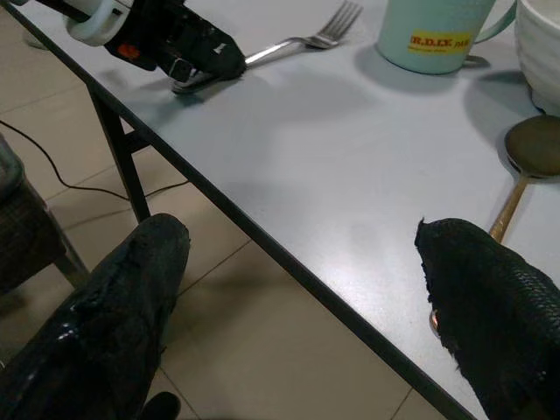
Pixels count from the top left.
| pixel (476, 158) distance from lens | 0.238 m. |
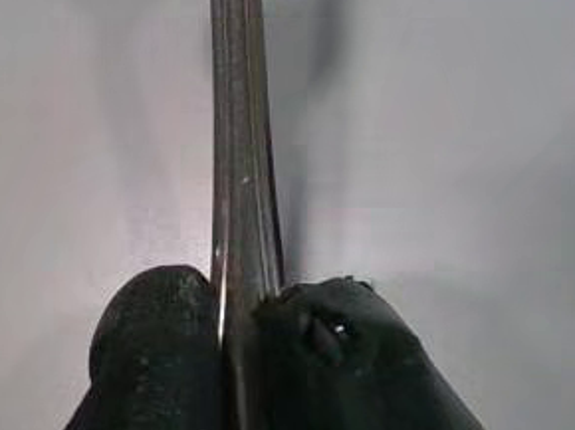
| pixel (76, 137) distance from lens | 0.155 m. |
